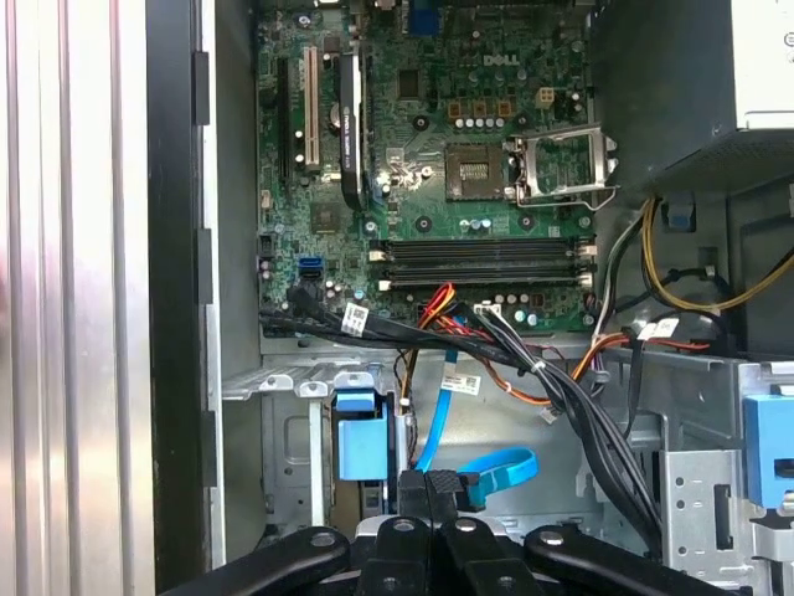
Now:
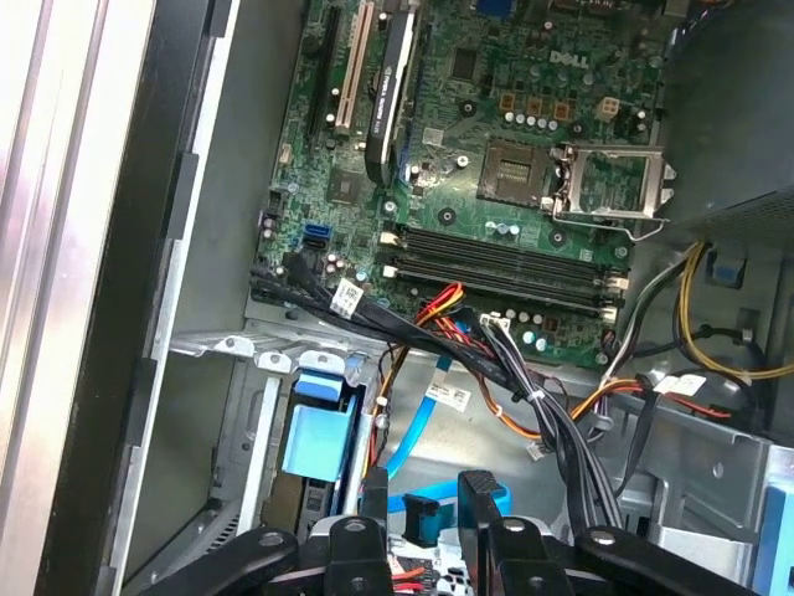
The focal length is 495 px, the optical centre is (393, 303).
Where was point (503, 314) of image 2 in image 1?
[492, 301]
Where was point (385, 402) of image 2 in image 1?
[407, 402]
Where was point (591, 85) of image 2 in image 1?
[525, 79]
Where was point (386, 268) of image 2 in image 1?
[381, 283]
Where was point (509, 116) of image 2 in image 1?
[459, 122]
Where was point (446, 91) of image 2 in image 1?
[397, 111]
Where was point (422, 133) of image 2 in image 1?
[384, 154]
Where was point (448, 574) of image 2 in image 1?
hidden
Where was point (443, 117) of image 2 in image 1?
[400, 135]
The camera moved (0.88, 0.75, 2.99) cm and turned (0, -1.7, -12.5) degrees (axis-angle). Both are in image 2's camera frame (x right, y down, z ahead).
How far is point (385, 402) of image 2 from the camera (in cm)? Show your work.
Same point in image 1: (407, 402)
Lens distortion: small
Corrected for the turn = (407, 402) rotated by (0, 1.7, 12.5) degrees = (400, 404)
Parallax in x = 400 − 385 = 15 px
Pixels from centre = 400 − 393 = 7 px
Depth = (focal length × move right − pixels from centre × move ahead) ÷ parallax = (495 × 0.88 − 7 × 2.99) ÷ 15 = (435.6 − 20.93) ÷ 15 = 414.67 ÷ 15 = 27.6 cm
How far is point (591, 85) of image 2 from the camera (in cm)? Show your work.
Same point in image 1: (525, 79)
Lens distortion: small
Corrected for the turn = (525, 79) rotated by (0, 1.7, 12.5) degrees = (587, 113)
Parallax in y = 113 − 85 = 28 px
Pixels from centre = 113 − 303 = -190 px
Depth = (focal length × move down − pixels from centre × move ahead) ÷ parallax = (495 × 0.75 − (-190) × 2.99) ÷ 28 = (371.25 − (-568.1)) ÷ 28 = 939.35 ÷ 28 = 33.5 cm
